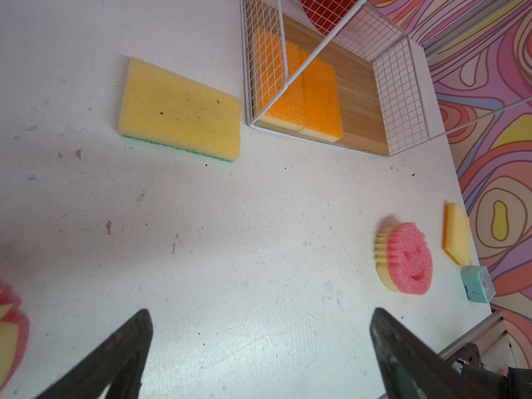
Along the approach direction, how far must the gripper still advance to reach the yellow sponge at (181,110)? Answer: About 17.7 centimeters.
distance left right from fingers to the yellow sponge at (181,110)? Answer: My estimate is 7.7 centimeters left.
My hand camera: how far up or down to the yellow sponge at (181,110) from my aim? Answer: Approximately 5.8 centimeters up.
